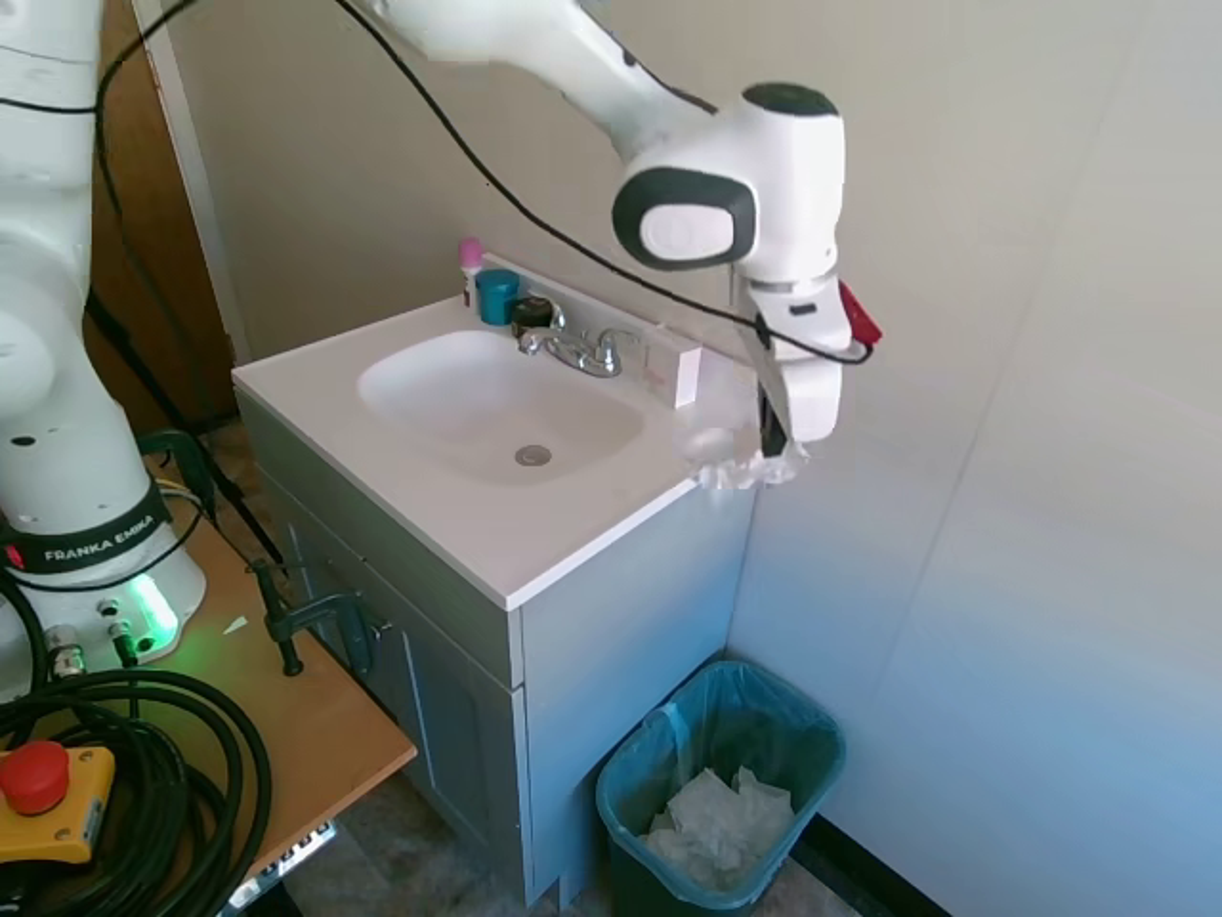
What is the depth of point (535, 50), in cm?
57.5
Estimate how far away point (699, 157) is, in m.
0.531
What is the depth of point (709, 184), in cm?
52.7
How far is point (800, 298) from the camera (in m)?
0.581
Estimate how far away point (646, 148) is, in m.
0.548
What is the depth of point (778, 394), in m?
0.624
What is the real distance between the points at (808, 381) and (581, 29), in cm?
32.2
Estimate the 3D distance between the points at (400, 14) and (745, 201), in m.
0.259
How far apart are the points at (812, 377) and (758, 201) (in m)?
0.138
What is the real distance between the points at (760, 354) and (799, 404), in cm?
9.1
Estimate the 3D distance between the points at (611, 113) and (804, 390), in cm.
28.1
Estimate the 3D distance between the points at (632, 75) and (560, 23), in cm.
7.1
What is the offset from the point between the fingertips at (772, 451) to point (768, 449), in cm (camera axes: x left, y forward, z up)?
0.7, -1.4, 0.2
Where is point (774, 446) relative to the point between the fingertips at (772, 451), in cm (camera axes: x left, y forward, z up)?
0.2, -1.8, 0.5
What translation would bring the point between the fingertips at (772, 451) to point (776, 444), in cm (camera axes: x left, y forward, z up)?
0.1, -2.0, 0.7
